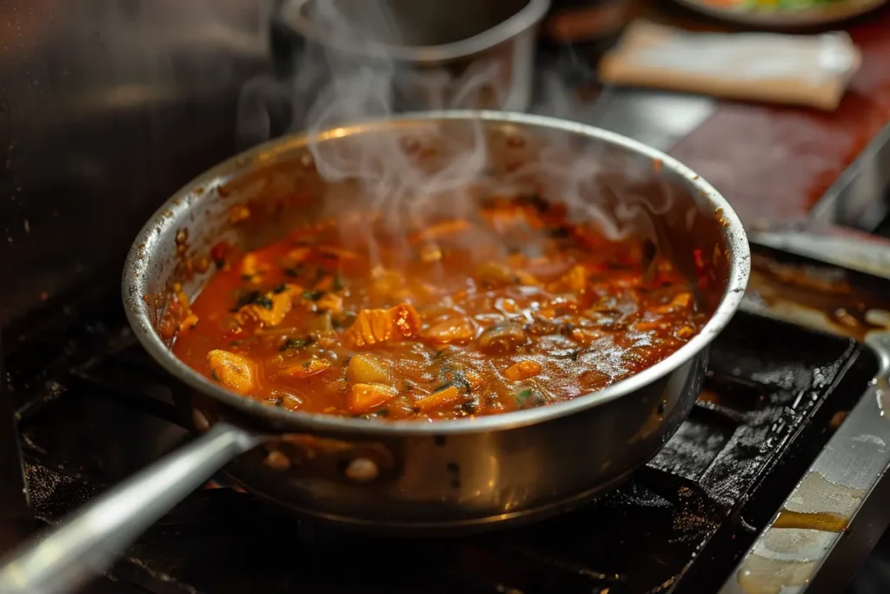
sensor-to-simmering stew distance: 66 centimeters
measured depth of the chunk of vegetable at pixel (381,326): 64 centimeters
the folded white cloth distance from viewpoint: 98 centimeters
the point at (474,459) camera depth: 52 centimeters
the point at (461,351) range from camera: 63 centimeters
the point at (651,10) camera depth: 113 centimeters
range to the point at (93,388): 66 centimeters
Euclidean the simmering stew at pixel (434,317)–the folded white cloth at pixel (734,64): 41 centimeters
